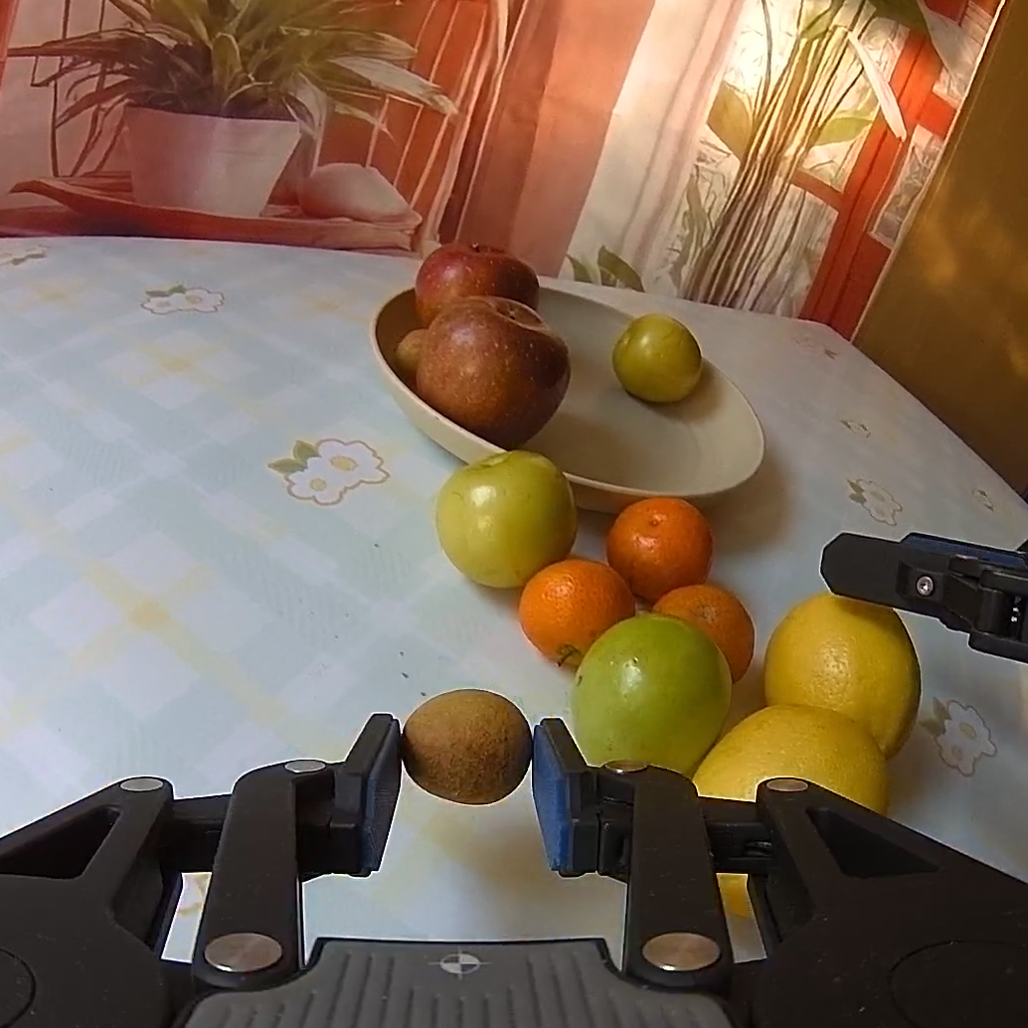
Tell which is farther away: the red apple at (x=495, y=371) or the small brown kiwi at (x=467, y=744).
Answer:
Farther: the red apple
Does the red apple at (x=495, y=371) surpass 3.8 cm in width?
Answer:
Yep.
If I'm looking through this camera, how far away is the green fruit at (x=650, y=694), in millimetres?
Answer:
192 mm or so.
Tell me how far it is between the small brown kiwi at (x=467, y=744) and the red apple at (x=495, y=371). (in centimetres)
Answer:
roughly 17.2 cm
